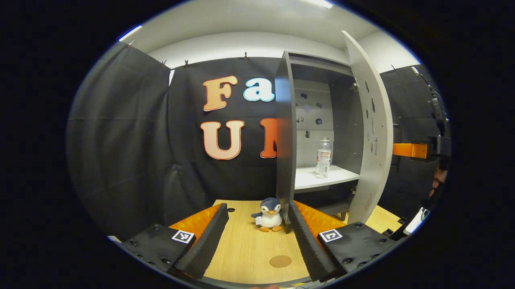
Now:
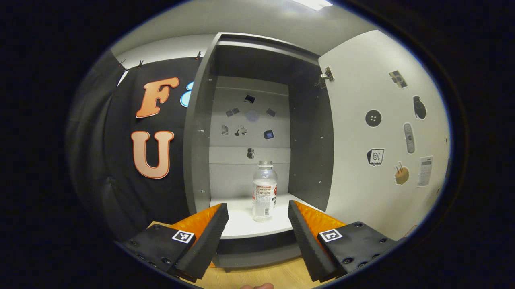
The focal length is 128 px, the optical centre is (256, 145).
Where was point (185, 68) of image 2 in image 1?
[239, 67]
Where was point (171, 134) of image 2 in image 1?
[242, 122]
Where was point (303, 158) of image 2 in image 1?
[343, 138]
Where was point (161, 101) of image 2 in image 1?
[226, 96]
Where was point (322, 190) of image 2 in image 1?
[356, 161]
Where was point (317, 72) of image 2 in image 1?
[352, 80]
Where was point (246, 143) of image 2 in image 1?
[304, 127]
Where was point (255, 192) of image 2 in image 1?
[319, 156]
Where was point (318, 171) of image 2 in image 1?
[352, 146]
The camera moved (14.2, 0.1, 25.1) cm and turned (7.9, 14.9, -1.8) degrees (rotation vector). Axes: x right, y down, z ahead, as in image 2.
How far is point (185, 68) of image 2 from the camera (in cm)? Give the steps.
In image 1: (239, 67)
Lens distortion: too large to triangulate
Depth: about 67.4 cm
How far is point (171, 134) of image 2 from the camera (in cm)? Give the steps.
In image 1: (242, 122)
Lens distortion: too large to triangulate
Depth: about 61.3 cm
